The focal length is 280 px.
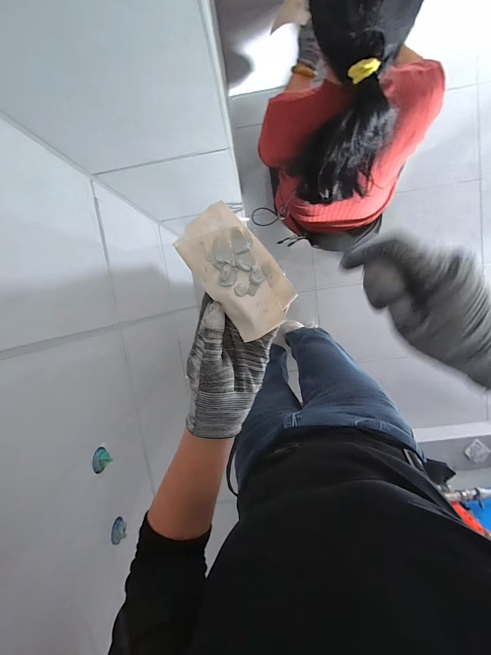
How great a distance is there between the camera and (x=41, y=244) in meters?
0.44

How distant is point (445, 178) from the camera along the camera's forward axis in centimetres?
132.2

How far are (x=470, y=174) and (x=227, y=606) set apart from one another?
1717 millimetres

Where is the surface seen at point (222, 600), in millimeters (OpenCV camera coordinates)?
(-25, 291, 295)

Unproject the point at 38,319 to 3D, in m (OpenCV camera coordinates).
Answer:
(-0.326, -0.012, 0.435)

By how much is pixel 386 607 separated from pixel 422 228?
1631 mm

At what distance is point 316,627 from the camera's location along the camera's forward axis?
0.28 meters

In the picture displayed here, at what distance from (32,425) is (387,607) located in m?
0.50

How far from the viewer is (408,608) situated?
0.26 meters

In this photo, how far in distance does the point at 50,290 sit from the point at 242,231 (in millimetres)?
380

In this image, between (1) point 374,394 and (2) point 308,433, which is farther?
(1) point 374,394

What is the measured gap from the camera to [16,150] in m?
0.39

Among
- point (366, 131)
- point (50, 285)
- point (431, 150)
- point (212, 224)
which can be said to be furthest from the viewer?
point (431, 150)

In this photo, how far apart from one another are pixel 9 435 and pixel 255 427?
42.4 cm

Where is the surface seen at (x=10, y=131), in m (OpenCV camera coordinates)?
(-0.324, -0.270, 0.381)

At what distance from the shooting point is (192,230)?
0.25 metres

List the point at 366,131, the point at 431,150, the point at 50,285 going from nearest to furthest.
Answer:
the point at 50,285 → the point at 366,131 → the point at 431,150

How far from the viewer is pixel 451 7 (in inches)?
54.51

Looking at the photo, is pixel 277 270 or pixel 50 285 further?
pixel 50 285

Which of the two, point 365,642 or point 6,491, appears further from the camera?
point 6,491

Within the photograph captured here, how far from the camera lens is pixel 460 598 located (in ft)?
0.78

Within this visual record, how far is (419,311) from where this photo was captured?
0.19m

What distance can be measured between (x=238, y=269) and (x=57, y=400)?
0.41m
